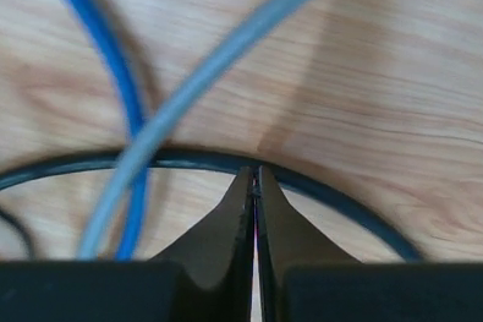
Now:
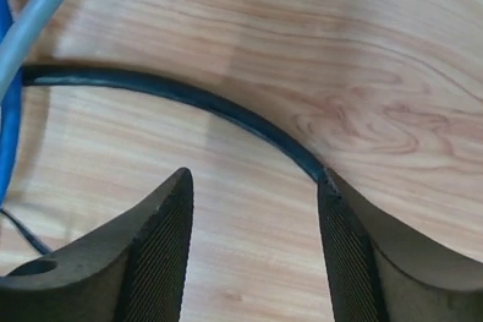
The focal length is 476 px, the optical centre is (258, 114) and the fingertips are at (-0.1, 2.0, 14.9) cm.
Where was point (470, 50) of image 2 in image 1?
out of view
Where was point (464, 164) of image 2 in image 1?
out of view
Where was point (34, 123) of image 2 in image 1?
[153, 201]
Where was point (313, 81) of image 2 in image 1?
[415, 174]
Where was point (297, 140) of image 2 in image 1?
[394, 226]
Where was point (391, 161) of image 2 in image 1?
out of view
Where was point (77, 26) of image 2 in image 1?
[190, 119]
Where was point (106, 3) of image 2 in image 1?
[218, 100]
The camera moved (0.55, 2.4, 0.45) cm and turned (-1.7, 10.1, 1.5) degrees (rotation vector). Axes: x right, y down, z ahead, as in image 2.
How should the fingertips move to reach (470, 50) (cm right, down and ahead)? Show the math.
In image 1: out of view, so can't triangulate
Estimated depth: about 14.8 cm
Right of the camera = (x - centre x) * depth / focal length = (470 - 258) * 14.8 / 476 = 6.6 cm
Down from the camera = (y - centre y) * depth / focal length = (50 - 114) * 14.8 / 476 = -2.0 cm
Offset = (right, down, depth) - fingertips = (6.6, -2.0, 14.8) - (-0.1, 2.0, 14.9) = (6.7, -4.0, -0.1) cm
Would closing now pinch that exact spot? no
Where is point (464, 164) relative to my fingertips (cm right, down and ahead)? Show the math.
In image 1: out of view, so can't triangulate
Estimated depth: about 17.4 cm
Right of the camera = (x - centre x) * depth / focal length = (464 - 258) * 17.4 / 476 = 7.5 cm
Down from the camera = (y - centre y) * depth / focal length = (164 - 114) * 17.4 / 476 = 1.8 cm
Offset = (right, down, depth) - fingertips = (7.5, 1.8, 17.4) - (-0.1, 2.0, 14.9) = (7.6, -0.2, 2.5) cm
Would closing now pinch that exact spot? no
